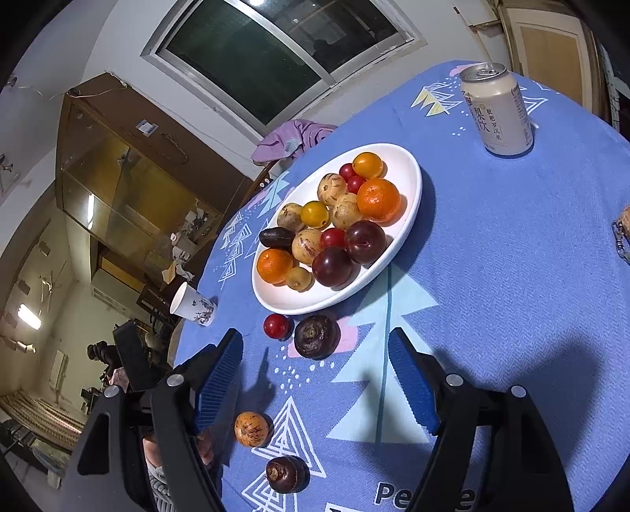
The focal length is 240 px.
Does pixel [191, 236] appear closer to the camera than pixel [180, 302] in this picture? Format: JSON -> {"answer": false}
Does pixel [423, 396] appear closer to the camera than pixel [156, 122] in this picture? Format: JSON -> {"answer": true}
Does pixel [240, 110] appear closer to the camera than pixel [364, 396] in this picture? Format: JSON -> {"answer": false}
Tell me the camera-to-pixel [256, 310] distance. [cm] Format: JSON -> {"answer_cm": 35}
